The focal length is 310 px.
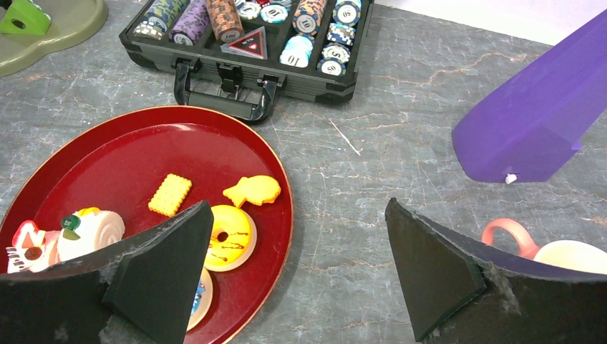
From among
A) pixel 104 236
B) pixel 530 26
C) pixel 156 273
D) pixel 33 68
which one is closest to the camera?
pixel 156 273

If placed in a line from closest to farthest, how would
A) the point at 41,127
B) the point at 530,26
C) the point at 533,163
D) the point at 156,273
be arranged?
the point at 156,273 → the point at 533,163 → the point at 41,127 → the point at 530,26

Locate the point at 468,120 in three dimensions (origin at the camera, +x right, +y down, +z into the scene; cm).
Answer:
(21.0, -6.6, 38.8)

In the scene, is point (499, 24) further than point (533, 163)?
Yes

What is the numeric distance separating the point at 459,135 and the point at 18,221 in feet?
1.715

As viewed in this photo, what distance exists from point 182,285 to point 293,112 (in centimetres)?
34.6

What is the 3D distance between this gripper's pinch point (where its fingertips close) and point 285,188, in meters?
0.201

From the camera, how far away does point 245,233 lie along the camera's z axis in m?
0.313

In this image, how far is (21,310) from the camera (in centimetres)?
5.1

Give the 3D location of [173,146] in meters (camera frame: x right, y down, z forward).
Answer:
(-0.164, -0.034, 0.394)

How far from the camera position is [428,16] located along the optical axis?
0.552 metres

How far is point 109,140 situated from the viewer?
15.43 inches

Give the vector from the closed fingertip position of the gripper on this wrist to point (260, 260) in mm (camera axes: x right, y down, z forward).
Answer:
(-42, 76, 179)

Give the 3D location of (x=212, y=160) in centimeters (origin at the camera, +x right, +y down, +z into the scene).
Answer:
(-11.1, -1.5, 38.6)

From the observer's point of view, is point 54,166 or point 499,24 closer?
point 54,166

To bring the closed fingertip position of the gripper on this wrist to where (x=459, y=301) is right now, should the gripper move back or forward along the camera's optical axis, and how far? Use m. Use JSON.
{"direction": "back", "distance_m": 0.067}

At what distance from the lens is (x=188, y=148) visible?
1.291 ft

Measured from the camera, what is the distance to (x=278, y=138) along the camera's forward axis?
0.410 metres

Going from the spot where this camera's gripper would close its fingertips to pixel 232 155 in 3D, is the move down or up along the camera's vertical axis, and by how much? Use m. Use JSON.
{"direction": "up", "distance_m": 0.038}

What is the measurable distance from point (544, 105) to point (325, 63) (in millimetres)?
252

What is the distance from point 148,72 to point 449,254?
49.4cm

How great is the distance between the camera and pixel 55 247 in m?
0.285

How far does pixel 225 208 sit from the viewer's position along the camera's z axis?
325 millimetres

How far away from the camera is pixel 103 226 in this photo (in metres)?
0.303

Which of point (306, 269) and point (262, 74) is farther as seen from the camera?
point (262, 74)

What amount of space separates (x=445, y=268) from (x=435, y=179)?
32.4 cm

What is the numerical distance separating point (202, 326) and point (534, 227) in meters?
0.385
